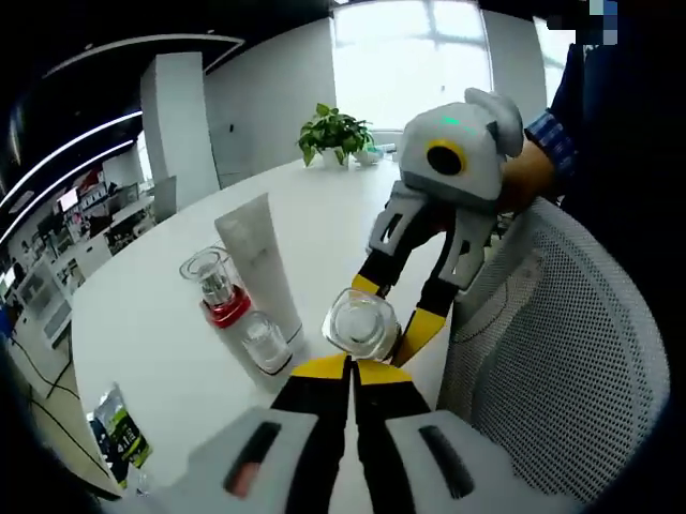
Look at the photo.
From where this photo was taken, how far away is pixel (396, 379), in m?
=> 0.082 meters
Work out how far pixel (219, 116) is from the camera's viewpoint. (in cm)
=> 269.5 centimeters
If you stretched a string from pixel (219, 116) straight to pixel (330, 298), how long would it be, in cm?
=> 389.9 centimeters
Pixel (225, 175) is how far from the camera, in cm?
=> 320.2 centimeters
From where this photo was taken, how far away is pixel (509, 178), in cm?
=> 17.7 centimeters
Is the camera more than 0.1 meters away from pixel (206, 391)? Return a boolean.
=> true
